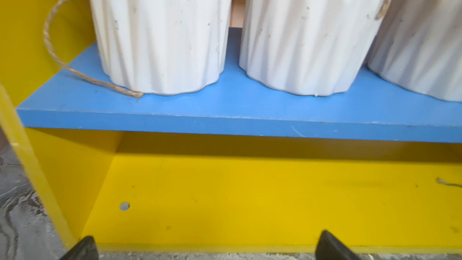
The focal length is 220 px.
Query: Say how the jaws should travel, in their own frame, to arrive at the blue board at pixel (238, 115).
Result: 18 mm to the right, 32 mm up, 49 mm forward
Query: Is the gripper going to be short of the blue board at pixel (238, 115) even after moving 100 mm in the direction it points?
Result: no
